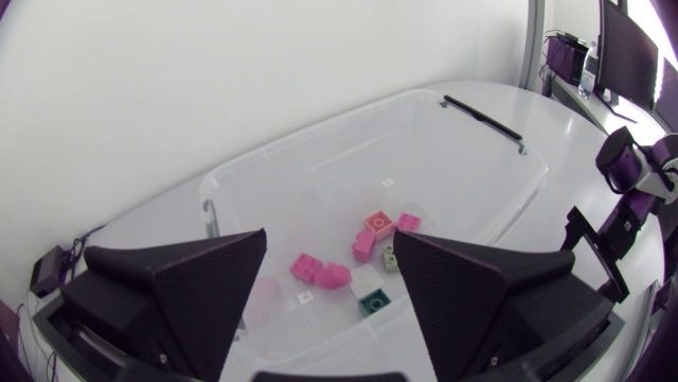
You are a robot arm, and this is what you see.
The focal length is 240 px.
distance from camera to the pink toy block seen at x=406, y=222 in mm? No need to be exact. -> 315 mm
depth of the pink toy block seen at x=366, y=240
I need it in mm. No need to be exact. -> 294 mm
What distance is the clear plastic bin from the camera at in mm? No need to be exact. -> 269 mm
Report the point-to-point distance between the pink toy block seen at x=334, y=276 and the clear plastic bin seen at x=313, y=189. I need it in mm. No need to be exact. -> 107 mm
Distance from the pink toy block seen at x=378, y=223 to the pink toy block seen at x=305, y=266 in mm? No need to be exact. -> 117 mm
